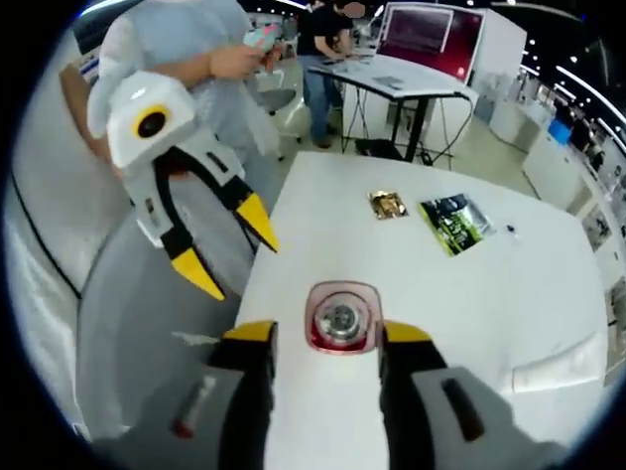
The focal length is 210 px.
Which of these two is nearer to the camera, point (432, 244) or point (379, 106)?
point (432, 244)

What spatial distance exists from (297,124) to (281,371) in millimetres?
2321

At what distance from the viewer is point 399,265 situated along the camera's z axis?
0.284 meters

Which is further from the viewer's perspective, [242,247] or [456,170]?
[456,170]

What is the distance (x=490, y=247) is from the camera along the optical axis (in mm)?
284

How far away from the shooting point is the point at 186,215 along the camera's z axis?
21.9cm

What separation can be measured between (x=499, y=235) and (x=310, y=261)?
15.16 inches

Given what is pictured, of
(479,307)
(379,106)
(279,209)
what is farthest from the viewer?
(379,106)

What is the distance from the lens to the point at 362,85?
12.71 inches

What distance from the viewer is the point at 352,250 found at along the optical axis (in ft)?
0.998

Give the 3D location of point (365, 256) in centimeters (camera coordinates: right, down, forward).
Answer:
(7.7, 3.2, 29.7)

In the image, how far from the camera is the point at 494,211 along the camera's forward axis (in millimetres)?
334

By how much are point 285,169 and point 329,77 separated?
123.2cm

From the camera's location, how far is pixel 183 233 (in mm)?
135

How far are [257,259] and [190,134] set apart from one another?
20.5 cm

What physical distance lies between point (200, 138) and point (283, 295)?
21.2 cm

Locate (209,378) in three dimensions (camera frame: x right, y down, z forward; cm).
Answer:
(-3.6, 4.8, 5.2)

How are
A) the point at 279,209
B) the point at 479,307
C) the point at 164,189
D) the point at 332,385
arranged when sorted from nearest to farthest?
the point at 164,189
the point at 332,385
the point at 479,307
the point at 279,209

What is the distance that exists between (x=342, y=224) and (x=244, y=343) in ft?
0.897

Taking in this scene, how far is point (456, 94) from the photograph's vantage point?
0.298 meters

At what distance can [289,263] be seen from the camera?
29.7cm

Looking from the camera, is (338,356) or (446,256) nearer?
(338,356)

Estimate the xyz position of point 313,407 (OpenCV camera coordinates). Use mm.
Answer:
(-3, 205, 184)
